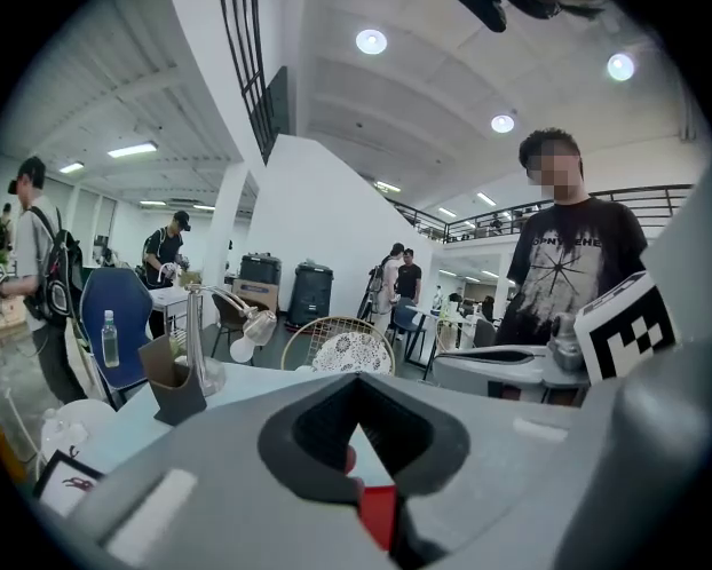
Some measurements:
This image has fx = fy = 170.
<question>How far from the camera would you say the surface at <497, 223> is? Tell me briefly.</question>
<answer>Estimated at 4.31 m.</answer>
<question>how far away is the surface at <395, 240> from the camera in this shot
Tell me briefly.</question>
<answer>Maybe 3.64 m.</answer>
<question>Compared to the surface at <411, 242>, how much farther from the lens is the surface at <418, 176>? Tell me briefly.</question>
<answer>Something like 2.47 m.</answer>
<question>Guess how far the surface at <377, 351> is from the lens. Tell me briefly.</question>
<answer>I'd estimate 0.85 m.</answer>
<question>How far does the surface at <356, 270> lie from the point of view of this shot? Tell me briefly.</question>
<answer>The camera is 3.44 m from the surface at <356, 270>.</answer>
